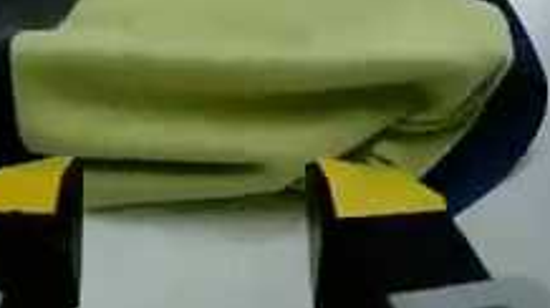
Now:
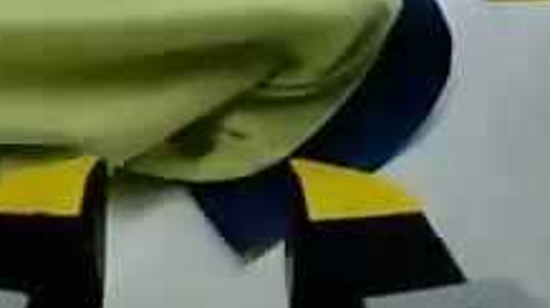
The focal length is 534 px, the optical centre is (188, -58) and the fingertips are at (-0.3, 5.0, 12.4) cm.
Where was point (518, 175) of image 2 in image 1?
out of view
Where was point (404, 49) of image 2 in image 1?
[510, 96]
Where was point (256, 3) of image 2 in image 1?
[396, 51]
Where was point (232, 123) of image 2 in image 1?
[381, 152]
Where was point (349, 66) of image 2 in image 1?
[471, 107]
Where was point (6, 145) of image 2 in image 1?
[183, 164]
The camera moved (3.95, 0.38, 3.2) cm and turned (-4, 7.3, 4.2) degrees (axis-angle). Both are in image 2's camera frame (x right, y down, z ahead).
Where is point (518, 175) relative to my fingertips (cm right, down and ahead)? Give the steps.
In image 1: out of view, so can't triangulate
Depth by eye: about 17.5 cm
Right of the camera: about 13.7 cm
Down from the camera: about 9.7 cm
Offset = (right, down, depth) - fingertips = (13.7, 9.7, 17.5) - (-0.3, 5.0, 12.4) = (14.0, 4.7, 5.1) cm
Would the fingertips close on that exact spot? no
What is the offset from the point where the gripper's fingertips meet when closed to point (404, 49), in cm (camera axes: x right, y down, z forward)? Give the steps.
In image 1: (510, 96)
Lens distortion: too large to triangulate
Depth by eye: about 20.2 cm
Right of the camera: about 8.8 cm
Down from the camera: about 4.3 cm
Offset = (right, down, depth) - fingertips = (8.8, 4.3, 20.2) - (-0.3, 5.0, 12.4) = (9.1, -0.7, 7.8) cm
Would the fingertips close on that exact spot? no
